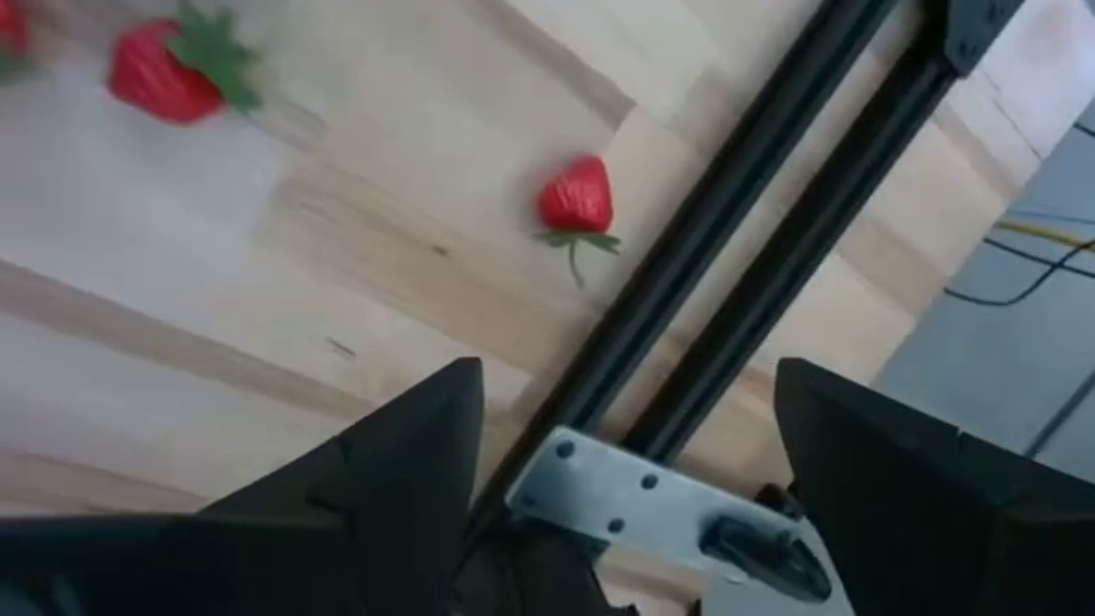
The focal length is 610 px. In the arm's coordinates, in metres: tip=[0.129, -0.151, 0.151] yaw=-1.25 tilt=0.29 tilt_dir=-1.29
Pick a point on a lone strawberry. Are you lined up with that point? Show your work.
Lone strawberry: at (578, 197)
Spot straight below the gripper: (504, 190)
Error right in the picture ≈ 0.025 m
Error up in the picture ≈ 0.001 m
Picture right, in the arm's axes = (cos(yaw), sin(yaw)) = (cos(-1.25), sin(-1.25)) = (0.315, -0.949)
Picture up, in the arm's axes = (-sin(yaw), cos(yaw)) = (0.949, 0.315)
Move = error right · picture right + error up · picture up = 0.025 · (0.315, -0.949) + 0.001 · (0.949, 0.315) = (0.009, -0.023) m
Target = tip + move = (0.129, -0.151) + (0.009, -0.023) = (0.138, -0.174) m
Distance to move = √(0.009² + (-0.023)²) = 0.025 m
Lined up (within 0.02 m)? 0.025 ≥ 0.02, so no
